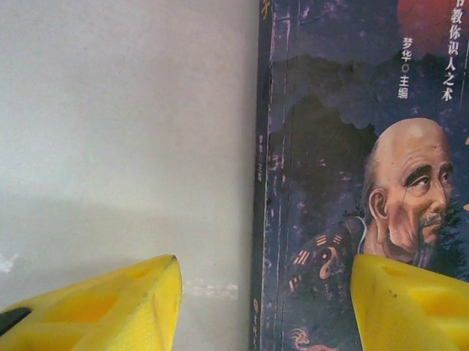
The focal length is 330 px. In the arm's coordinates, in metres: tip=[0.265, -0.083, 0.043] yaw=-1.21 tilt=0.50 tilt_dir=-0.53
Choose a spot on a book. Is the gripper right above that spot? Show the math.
Book: pixel (393, 98)
Spot straight below the gripper: (235, 235)
Gap right in the image ≈ 0.054 m
Gap up in the image ≈ 0.048 m
Image right, in the arm's axes = (cos(yaw), sin(yaw)) = (cos(-1.21), sin(-1.21)) = (0.353, -0.936)
Image up, in the arm's axes = (-sin(yaw), cos(yaw)) = (0.936, 0.353)
Move = gap right × image right + gap up × image up = 0.054 × (0.353, -0.936) + 0.048 × (0.936, 0.353) = (0.064, -0.034) m
New position = tip + move = (0.265, -0.083) + (0.064, -0.034) = (0.329, -0.117) m
Distance to move = √(0.064² + (-0.034)²) = 0.072 m
Lined up (within 0.02 m)? 0.072 ≥ 0.02, so no
